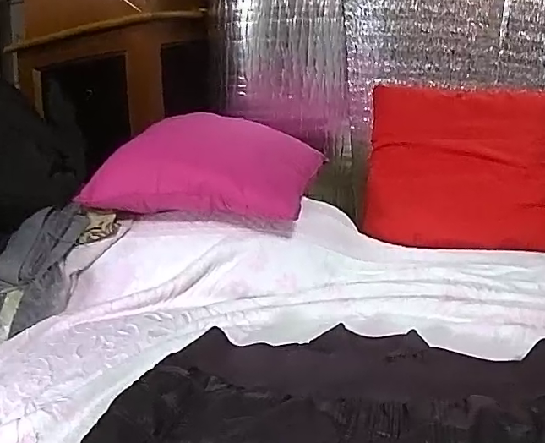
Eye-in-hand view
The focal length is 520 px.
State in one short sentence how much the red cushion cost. I can't tell the red cushion's price from the photo.
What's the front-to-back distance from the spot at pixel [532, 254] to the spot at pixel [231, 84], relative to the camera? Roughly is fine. By about 39 cm.
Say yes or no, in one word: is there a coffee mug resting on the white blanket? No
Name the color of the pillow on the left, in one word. Pink
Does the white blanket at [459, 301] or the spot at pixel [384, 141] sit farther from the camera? The more distant is the spot at pixel [384, 141].
